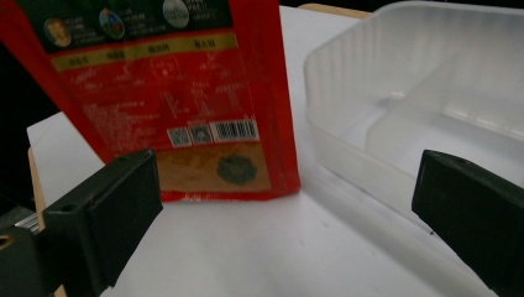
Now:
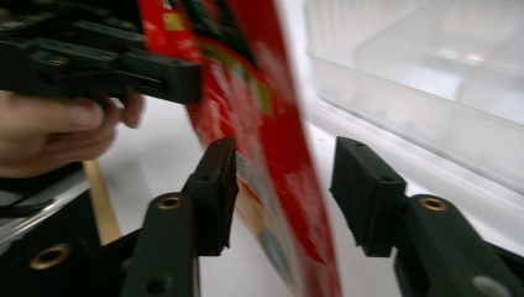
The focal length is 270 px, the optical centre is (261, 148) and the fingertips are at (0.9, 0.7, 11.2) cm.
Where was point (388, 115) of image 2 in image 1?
[403, 202]
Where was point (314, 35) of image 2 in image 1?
[314, 97]
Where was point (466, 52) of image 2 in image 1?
[481, 114]
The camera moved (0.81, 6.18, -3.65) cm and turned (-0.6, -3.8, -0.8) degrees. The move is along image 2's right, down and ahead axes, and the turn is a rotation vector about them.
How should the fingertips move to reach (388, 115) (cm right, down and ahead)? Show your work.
Match in image 1: (403, 202)
Lens distortion: small
Corrected for the turn = (403, 202) rotated by (0.6, 3.8, 0.8) degrees = (426, 203)
Shift in y = 203 - 115 = 88 px
Pixels from centre = 203 - 148 = 55 px
Depth = (focal length * move down - pixels from centre * move ahead) / shift = (270 * 6.18 - 55 * (-3.65)) / 88 = (1668.6 - (-200.75)) / 88 = 1869.35 / 88 = 21.2 cm
Right of the camera = (x - centre x) * depth / focal length = (388 - 261) * 21.2 / 270 = 10.0 cm
Down from the camera = (y - centre y) * depth / focal length = (115 - 148) * 21.2 / 270 = -2.6 cm
From the fingertips = (right, down, depth) - fingertips = (10.0, -2.6, 21.2) - (0.9, 0.7, 11.2) = (9.1, -3.3, 10.0) cm
Between the fingers? no
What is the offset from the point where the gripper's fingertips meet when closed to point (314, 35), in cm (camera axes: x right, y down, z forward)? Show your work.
Match in image 1: (314, 97)
Lens distortion: small
Corrected for the turn = (314, 97) rotated by (0.6, 3.8, 0.8) degrees = (334, 94)
Shift in y = 94 - 35 = 59 px
Pixels from centre = 94 - 148 = -54 px
Depth = (focal length * move down - pixels from centre * move ahead) / shift = (270 * 6.18 - (-54) * (-3.65)) / 59 = (1668.6 - 197.1) / 59 = 1471.5 / 59 = 24.9 cm
Right of the camera = (x - centre x) * depth / focal length = (314 - 261) * 24.9 / 270 = 4.9 cm
Down from the camera = (y - centre y) * depth / focal length = (35 - 148) * 24.9 / 270 = -10.4 cm
From the fingertips = (right, down, depth) - fingertips = (4.9, -10.4, 24.9) - (0.9, 0.7, 11.2) = (4.0, -11.1, 13.7) cm
Between the fingers? no
